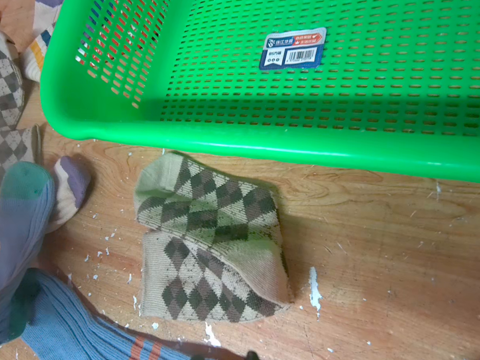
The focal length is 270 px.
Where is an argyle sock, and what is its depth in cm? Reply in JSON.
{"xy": [237, 260], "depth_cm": 17.2}
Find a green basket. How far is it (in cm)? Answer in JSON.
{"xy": [463, 84], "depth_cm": 18.9}
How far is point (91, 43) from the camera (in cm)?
24.0
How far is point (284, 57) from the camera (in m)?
0.247
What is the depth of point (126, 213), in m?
0.287
